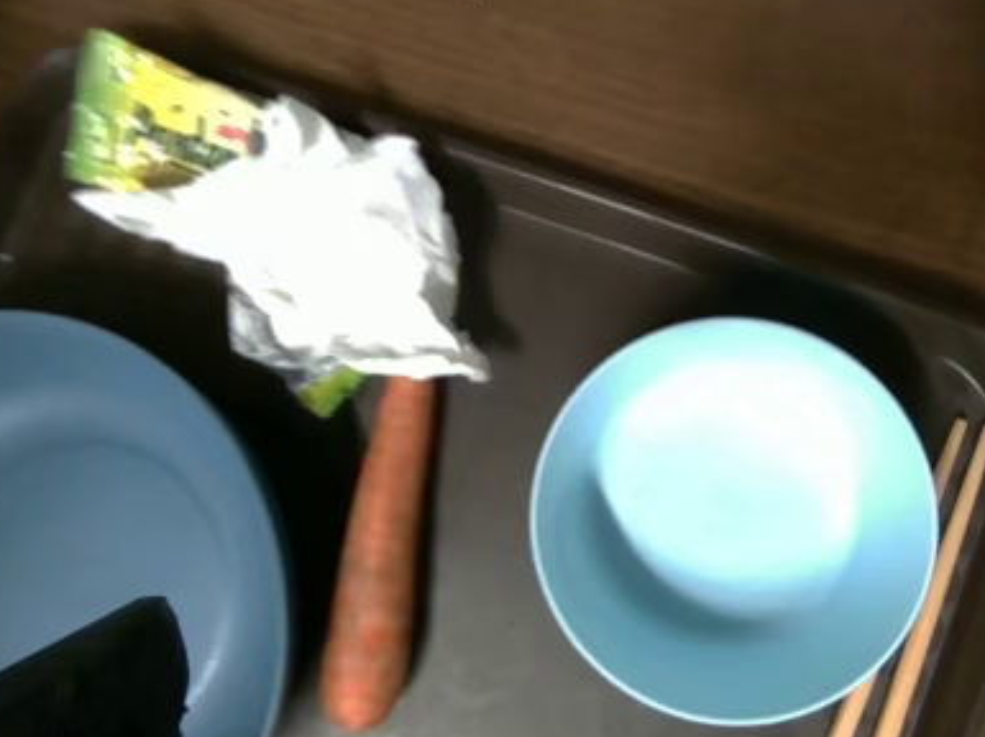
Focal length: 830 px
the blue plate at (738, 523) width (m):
0.121
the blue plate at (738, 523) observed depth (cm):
28.3
